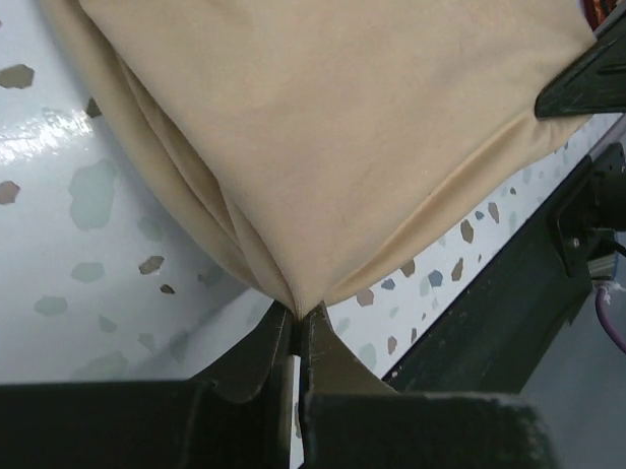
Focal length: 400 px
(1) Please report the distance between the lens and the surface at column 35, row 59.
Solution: 14.1 cm.
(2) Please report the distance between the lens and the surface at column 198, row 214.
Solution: 15.1 cm.
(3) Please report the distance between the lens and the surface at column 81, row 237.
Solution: 14.8 cm.
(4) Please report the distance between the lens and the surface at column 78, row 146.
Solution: 14.8 cm.
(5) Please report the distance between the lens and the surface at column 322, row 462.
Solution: 2.9 cm.
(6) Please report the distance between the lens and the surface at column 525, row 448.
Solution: 3.0 cm.
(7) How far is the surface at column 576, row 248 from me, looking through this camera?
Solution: 38.0 cm.
